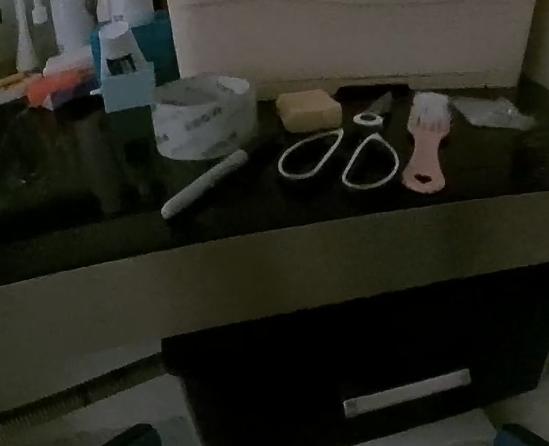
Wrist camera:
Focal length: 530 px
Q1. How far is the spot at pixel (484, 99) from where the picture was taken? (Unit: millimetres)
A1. 462mm.

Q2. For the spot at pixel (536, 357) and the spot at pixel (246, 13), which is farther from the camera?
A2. The spot at pixel (536, 357).

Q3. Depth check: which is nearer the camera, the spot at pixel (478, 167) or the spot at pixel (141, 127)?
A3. The spot at pixel (478, 167).

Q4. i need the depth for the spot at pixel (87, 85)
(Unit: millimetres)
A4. 538mm.

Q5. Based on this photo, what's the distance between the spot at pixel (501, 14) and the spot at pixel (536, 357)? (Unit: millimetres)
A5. 394mm.

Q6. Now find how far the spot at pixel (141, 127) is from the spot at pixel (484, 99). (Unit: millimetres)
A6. 317mm.

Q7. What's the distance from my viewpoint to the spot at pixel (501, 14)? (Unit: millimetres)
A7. 467mm.

